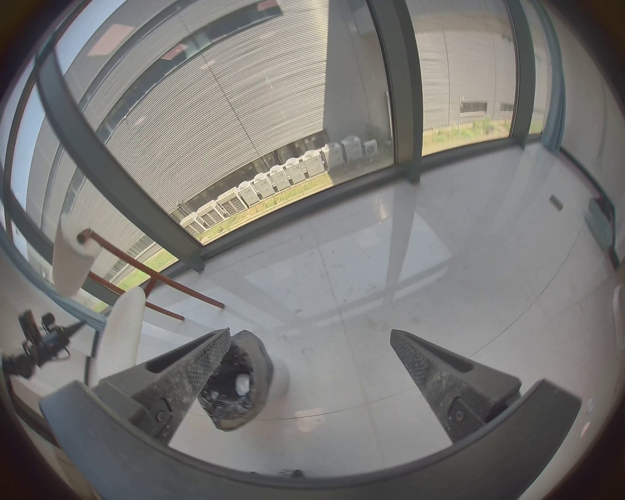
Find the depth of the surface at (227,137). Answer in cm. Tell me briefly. From the lens, the surface at (227,137) is about 55.2 cm away.
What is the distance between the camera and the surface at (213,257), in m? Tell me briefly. The z-distance from the camera to the surface at (213,257) is 0.953 m.
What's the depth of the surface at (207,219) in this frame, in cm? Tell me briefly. The distance between the lens and the surface at (207,219) is 83.4 cm.
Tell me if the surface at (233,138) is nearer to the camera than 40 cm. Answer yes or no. No.
